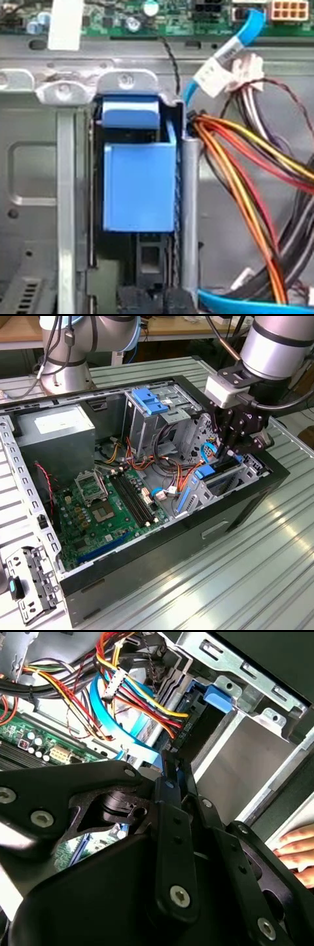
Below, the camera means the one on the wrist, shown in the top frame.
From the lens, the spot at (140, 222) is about 175 millimetres away.
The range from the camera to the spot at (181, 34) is 305 millimetres.
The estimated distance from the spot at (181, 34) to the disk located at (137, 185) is 152 millimetres.
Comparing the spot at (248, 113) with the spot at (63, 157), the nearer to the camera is the spot at (63, 157).
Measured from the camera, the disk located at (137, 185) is 173 millimetres away.
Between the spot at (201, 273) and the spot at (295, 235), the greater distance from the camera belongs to the spot at (201, 273).
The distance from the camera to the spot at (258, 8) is 301 millimetres.
